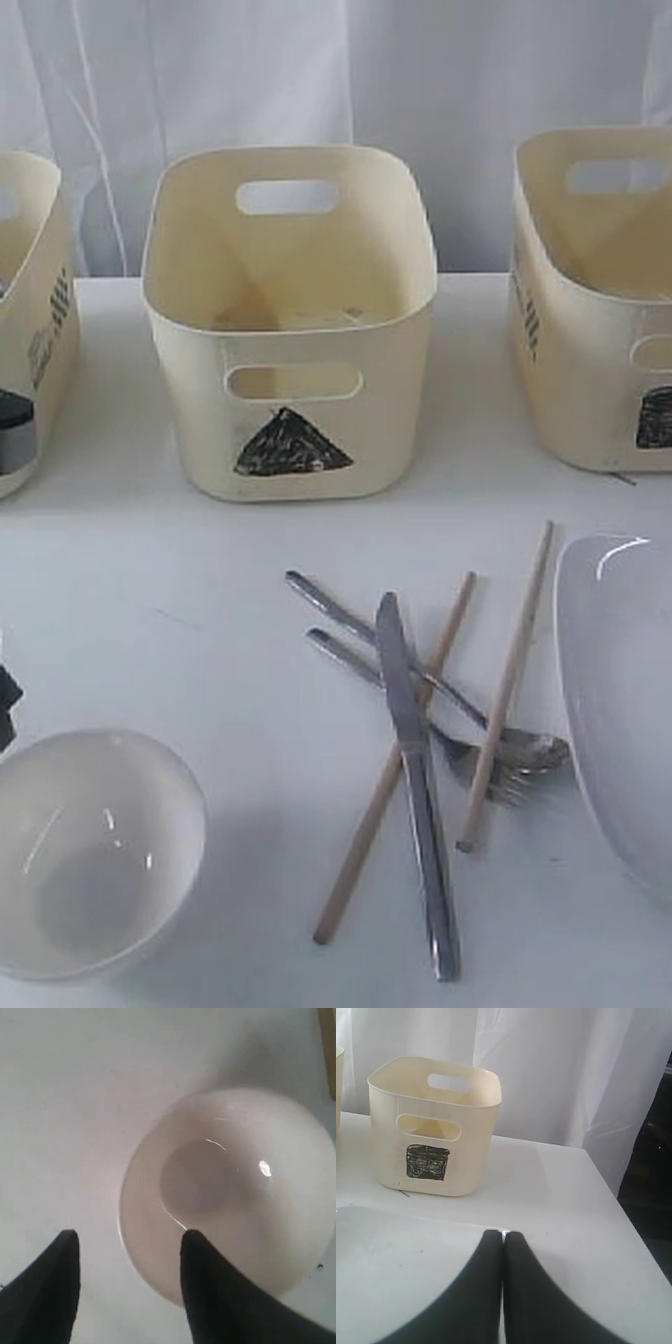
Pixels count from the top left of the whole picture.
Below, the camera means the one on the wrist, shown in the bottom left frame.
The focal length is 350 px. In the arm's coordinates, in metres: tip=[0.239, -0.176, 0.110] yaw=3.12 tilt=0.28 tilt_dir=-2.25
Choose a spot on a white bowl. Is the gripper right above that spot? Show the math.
White bowl: pixel (234, 1192)
Spot straight below the gripper: (104, 1195)
Offset right in the picture ≈ 0.080 m
Offset up in the picture ≈ 0.001 m
Picture right, in the arm's axes = (cos(yaw), sin(yaw)) = (cos(3.12), sin(3.12)) = (-1.000, 0.022)
Picture up, in the arm's axes = (-sin(yaw), cos(yaw)) = (-0.022, -1.000)
Move = offset right × picture right + offset up × picture up = 0.080 × (-1.000, 0.022) + 0.001 × (-0.022, -1.000) = (-0.080, 0.001) m
Target = tip + move = (0.239, -0.176) + (-0.080, 0.001) = (0.159, -0.175) m
Distance to move = √((-0.080)² + 0.001²) = 0.080 m
Lined up (within 0.02 m)? 0.080 ≥ 0.02, so no
